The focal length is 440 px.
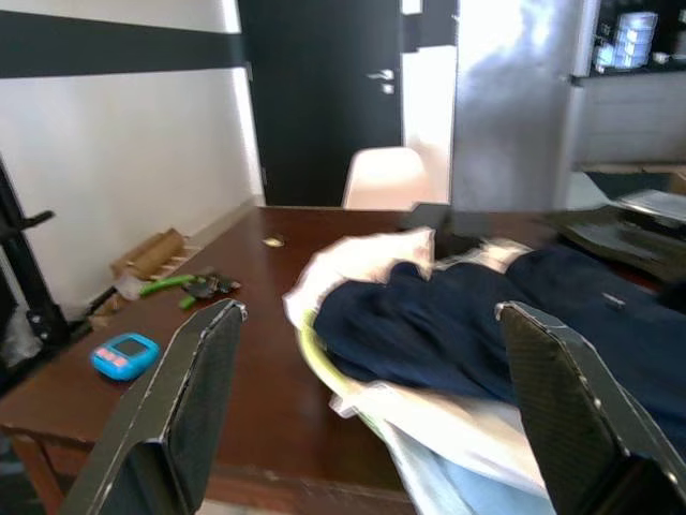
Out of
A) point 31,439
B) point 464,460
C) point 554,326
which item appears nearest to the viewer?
point 554,326

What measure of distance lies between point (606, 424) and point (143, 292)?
69.8cm

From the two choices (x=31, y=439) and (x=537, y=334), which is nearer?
(x=537, y=334)

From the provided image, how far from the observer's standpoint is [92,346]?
54.7cm

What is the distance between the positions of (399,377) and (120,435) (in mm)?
230

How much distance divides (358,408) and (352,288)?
140mm

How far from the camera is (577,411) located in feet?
0.251

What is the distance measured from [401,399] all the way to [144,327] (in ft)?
1.464

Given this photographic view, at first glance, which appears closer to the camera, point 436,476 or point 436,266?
point 436,476

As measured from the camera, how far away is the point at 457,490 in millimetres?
229

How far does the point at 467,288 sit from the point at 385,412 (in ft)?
0.597

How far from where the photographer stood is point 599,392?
0.074 m

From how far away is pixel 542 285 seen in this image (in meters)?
0.413

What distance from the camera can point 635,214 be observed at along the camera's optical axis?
69.5 cm

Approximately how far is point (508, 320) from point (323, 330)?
0.259m

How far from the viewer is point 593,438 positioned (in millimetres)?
72

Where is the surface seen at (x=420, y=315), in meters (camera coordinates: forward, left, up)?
(0.322, -0.054, -0.043)

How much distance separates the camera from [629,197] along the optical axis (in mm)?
720

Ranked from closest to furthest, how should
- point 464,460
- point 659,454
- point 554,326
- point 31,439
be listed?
point 659,454 → point 554,326 → point 464,460 → point 31,439

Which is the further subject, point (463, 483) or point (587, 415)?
point (463, 483)

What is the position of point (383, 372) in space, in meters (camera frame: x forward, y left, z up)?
(0.292, -0.024, -0.077)

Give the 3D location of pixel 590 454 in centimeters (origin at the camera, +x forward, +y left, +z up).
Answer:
(7.3, -4.1, -3.3)

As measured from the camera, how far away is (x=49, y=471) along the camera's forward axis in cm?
43.4
